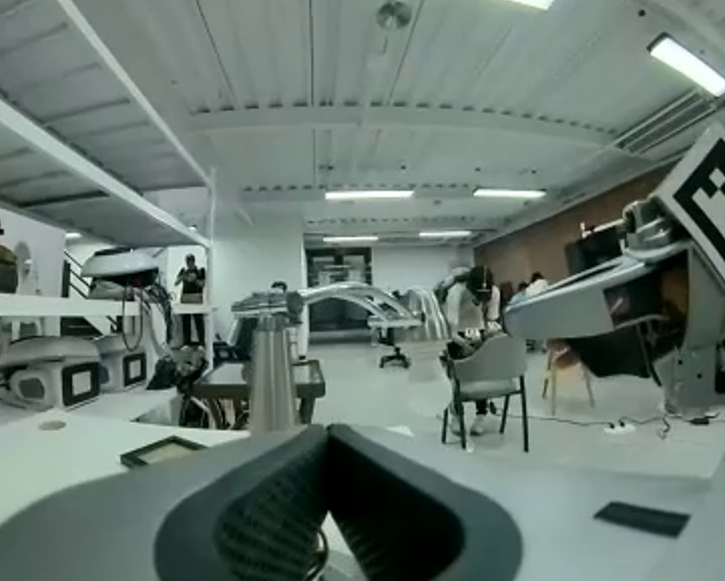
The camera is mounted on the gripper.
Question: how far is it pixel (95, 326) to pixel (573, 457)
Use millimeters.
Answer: 5416 mm

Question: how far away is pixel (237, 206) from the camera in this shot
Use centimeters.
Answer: 412.2 cm

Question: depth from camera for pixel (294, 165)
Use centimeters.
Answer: 358.4 cm

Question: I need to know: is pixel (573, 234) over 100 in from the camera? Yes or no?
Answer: yes

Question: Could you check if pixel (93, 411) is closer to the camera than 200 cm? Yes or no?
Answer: yes

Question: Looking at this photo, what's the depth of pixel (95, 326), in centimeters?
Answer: 338.7 cm

